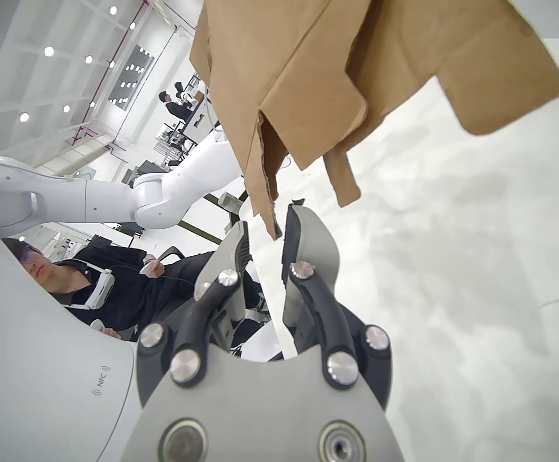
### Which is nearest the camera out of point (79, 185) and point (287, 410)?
point (287, 410)

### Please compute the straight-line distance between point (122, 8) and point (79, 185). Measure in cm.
723.5

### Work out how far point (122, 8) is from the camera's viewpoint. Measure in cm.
449.6

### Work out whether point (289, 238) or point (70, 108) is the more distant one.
point (70, 108)

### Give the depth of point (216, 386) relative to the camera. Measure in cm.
5.4

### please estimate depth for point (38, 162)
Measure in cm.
439.7

